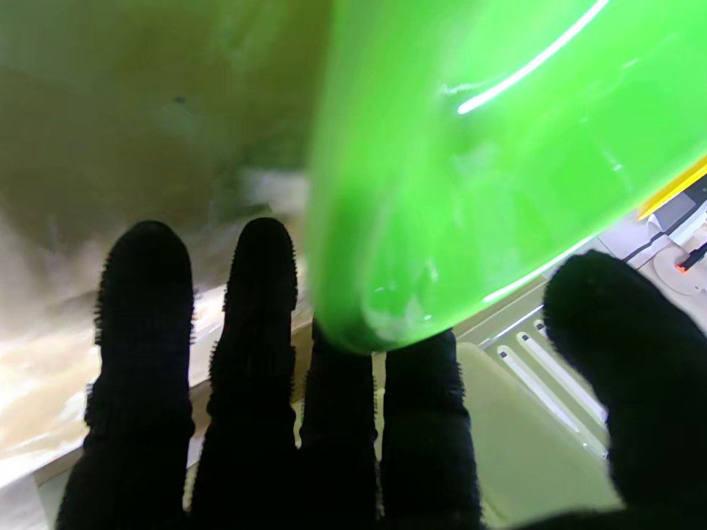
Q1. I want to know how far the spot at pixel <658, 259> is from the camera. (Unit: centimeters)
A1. 92.1 cm.

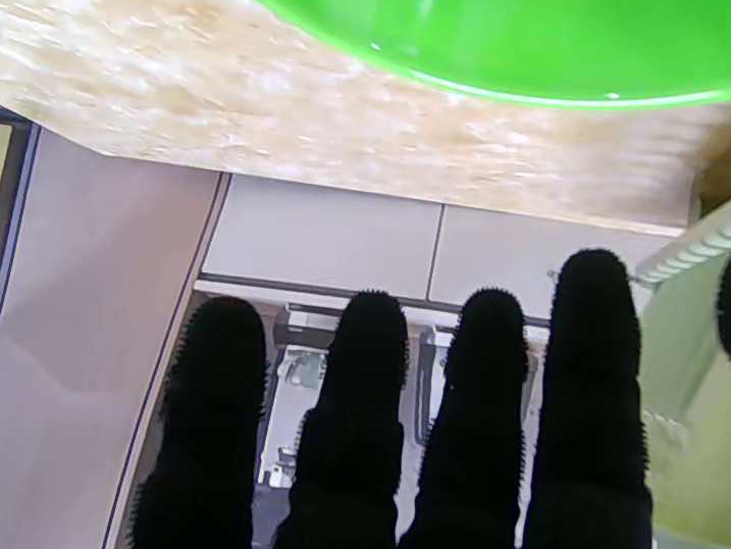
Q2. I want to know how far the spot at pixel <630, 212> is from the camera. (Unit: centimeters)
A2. 46.2 cm.

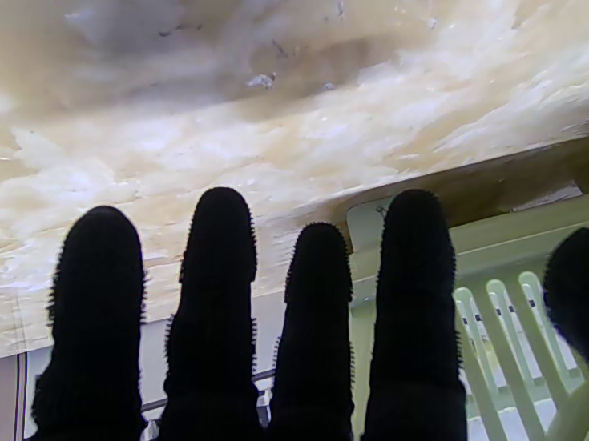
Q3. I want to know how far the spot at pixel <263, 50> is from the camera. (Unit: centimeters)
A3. 13.1 cm.

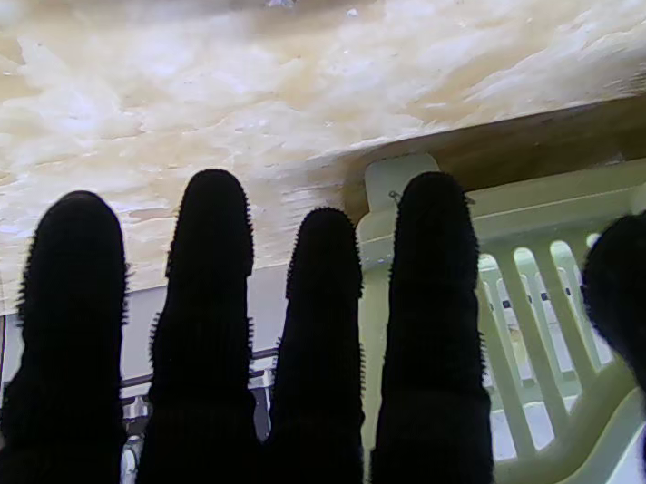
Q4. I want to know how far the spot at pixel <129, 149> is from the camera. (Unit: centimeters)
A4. 23.2 cm.

